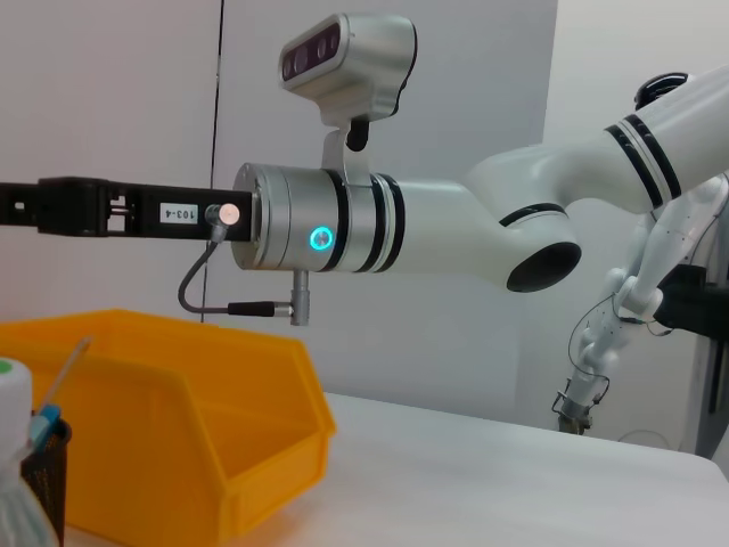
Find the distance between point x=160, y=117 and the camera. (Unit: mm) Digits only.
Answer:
756
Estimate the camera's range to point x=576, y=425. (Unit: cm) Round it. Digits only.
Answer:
193
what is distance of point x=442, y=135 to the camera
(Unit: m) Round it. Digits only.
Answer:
0.81
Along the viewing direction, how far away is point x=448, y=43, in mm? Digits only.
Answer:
799
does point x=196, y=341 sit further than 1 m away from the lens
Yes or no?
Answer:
No.
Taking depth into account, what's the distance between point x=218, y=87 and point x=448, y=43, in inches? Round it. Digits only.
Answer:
11
